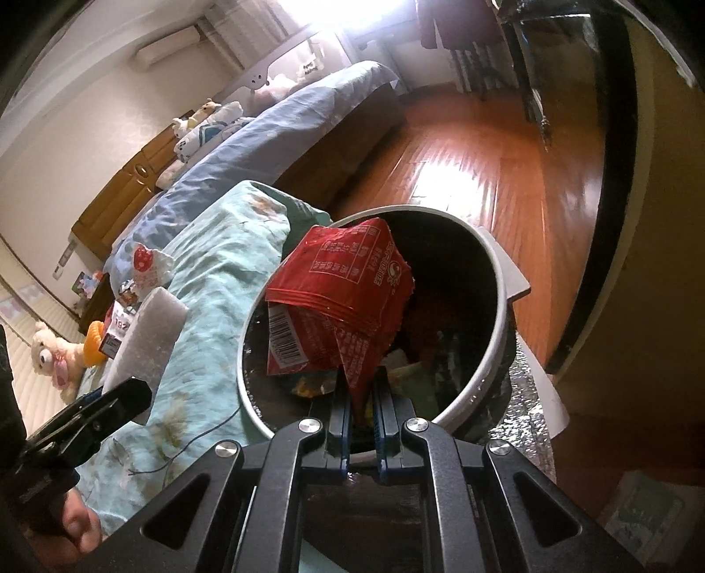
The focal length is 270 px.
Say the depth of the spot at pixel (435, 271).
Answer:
Around 23.8 cm
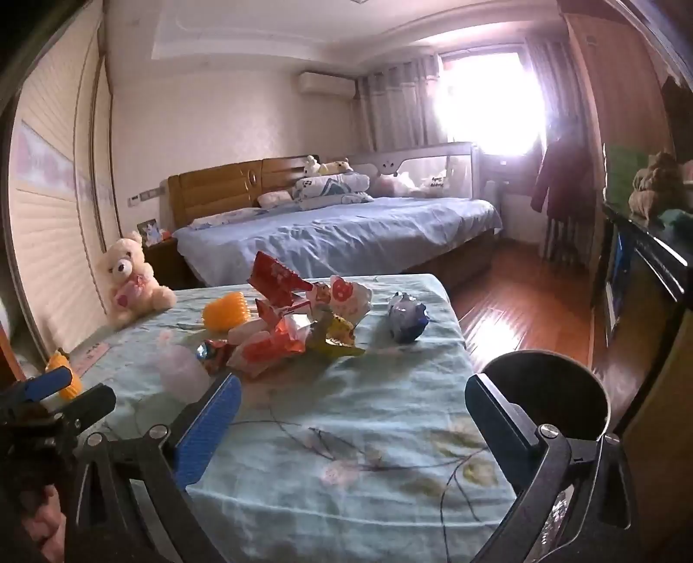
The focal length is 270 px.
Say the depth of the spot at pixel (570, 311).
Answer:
Around 134.6 cm
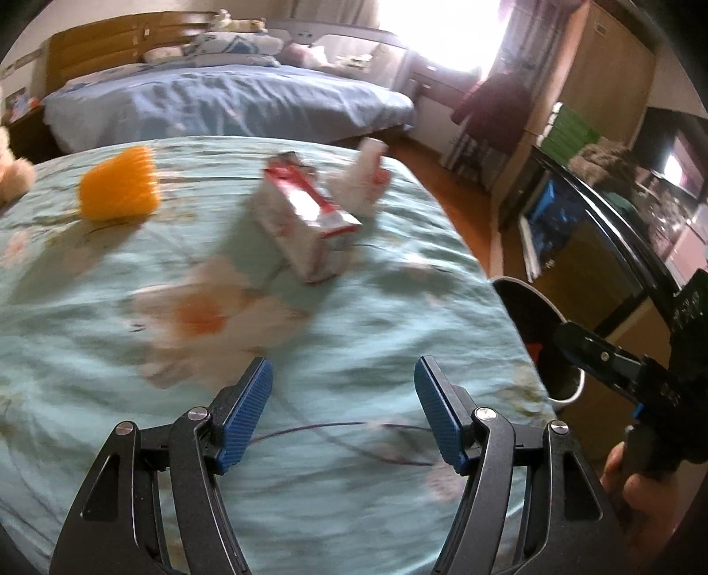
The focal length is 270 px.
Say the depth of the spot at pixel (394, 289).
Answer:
Around 20.7 cm
